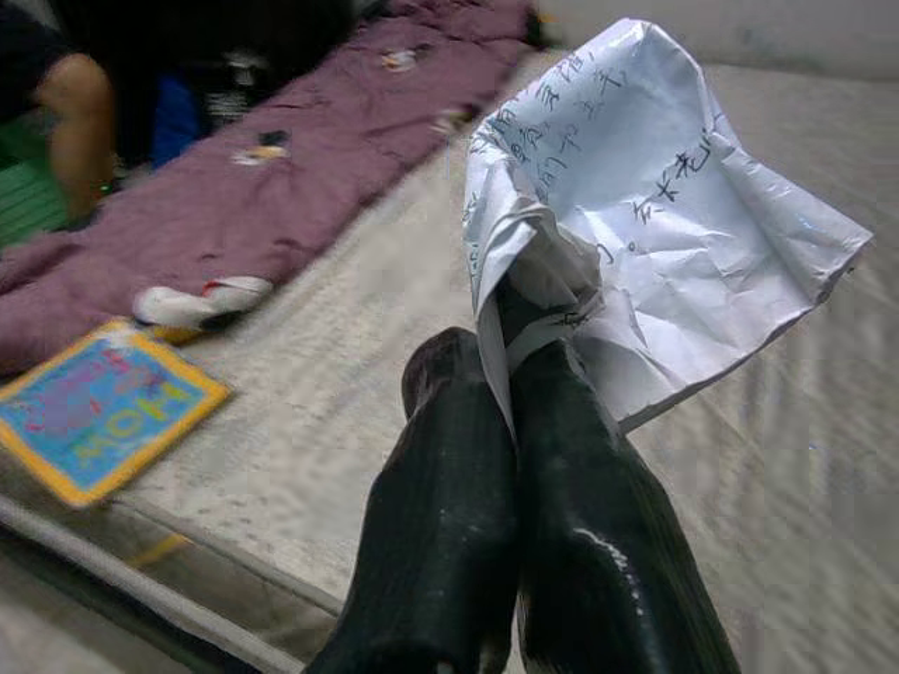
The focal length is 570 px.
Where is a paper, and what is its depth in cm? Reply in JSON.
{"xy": [620, 202], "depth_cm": 11.9}
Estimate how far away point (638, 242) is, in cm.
11.4
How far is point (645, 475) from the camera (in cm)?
6.2
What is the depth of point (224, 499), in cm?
49.1
